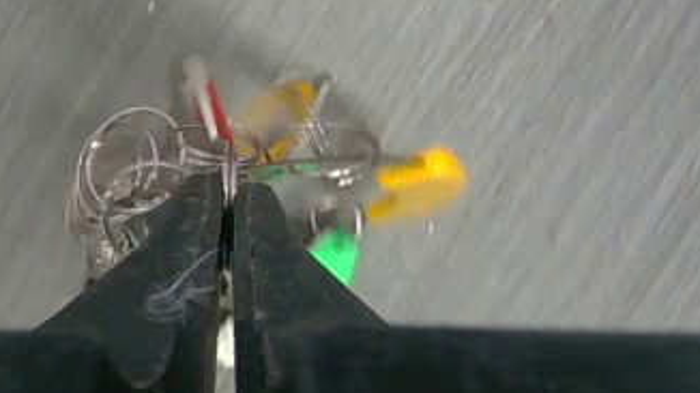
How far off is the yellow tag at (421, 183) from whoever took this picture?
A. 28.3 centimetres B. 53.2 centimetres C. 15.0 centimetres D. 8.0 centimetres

A

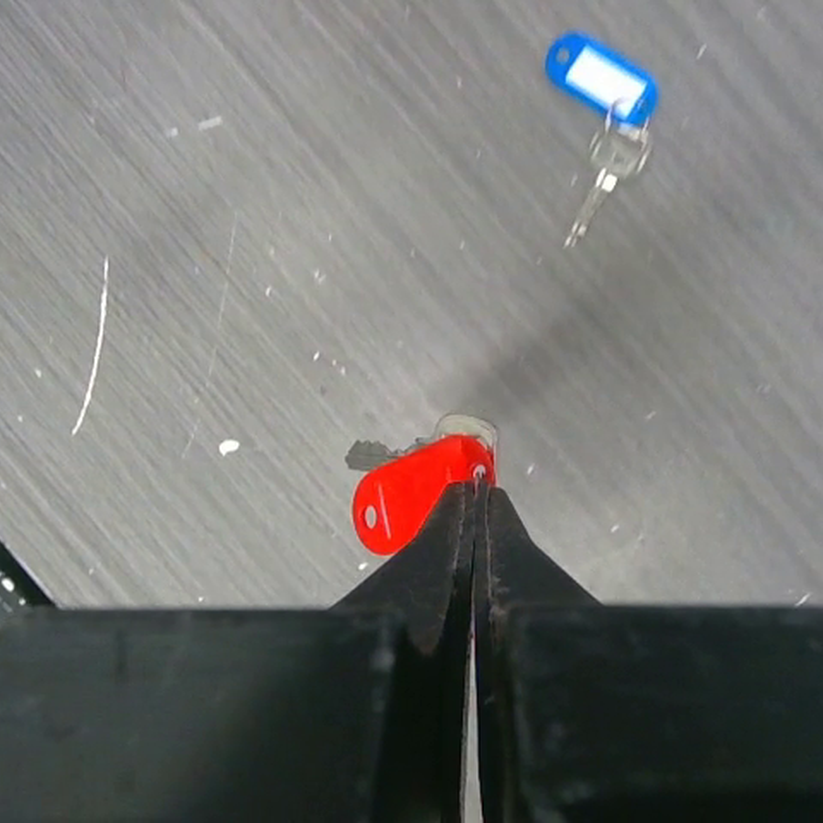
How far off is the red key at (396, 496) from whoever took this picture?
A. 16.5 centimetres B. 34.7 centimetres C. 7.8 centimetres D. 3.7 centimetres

A

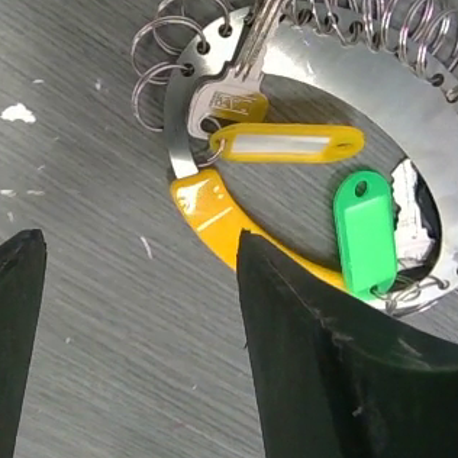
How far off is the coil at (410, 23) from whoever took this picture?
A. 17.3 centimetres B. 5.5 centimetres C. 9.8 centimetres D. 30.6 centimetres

A

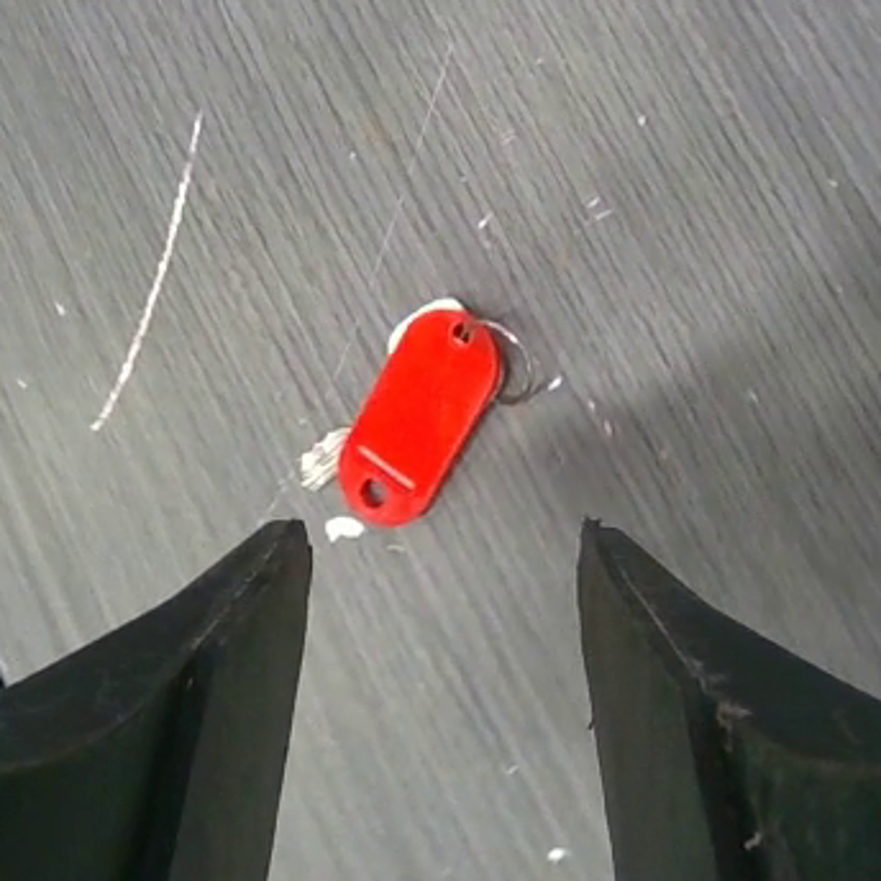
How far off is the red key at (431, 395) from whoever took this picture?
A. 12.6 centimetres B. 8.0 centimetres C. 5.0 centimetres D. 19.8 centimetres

D

